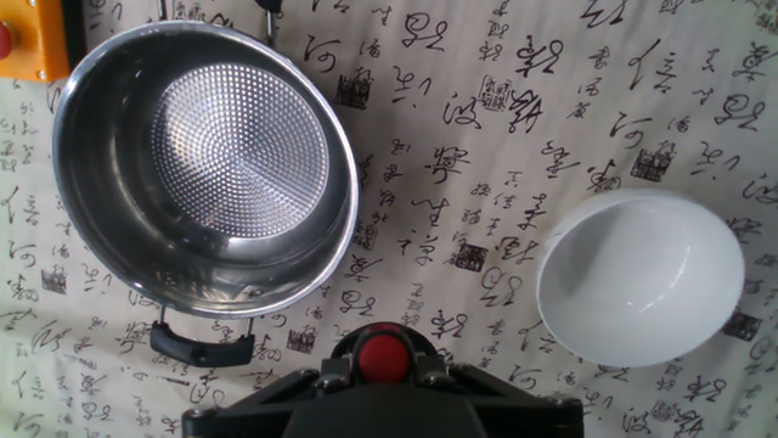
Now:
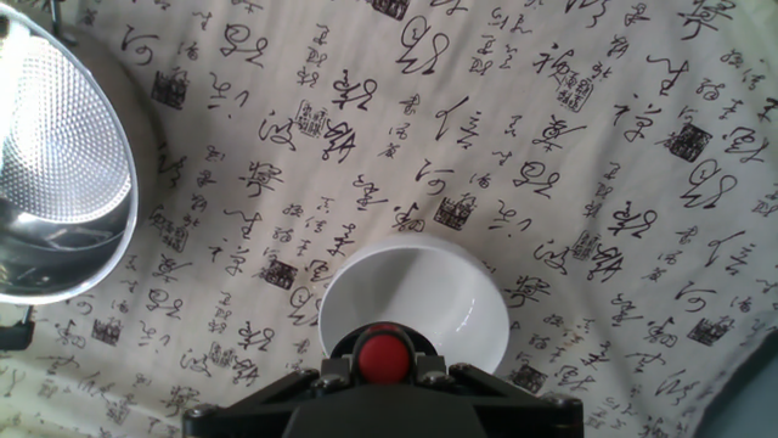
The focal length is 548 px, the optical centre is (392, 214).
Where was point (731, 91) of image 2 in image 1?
out of view
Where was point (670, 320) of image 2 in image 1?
out of view
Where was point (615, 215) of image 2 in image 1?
out of view
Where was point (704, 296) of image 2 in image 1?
out of view
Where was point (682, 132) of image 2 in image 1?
out of view
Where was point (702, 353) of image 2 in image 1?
out of view
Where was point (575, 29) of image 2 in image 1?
out of view
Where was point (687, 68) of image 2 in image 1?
out of view
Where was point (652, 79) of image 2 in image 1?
out of view
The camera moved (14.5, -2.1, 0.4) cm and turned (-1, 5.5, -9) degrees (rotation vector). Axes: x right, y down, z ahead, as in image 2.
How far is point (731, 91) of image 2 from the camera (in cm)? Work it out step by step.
In image 1: out of view, so can't triangulate
Depth by eye ≈ 49.5 cm
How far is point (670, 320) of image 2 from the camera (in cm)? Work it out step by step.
In image 1: out of view, so can't triangulate
Depth by eye ≈ 59.1 cm
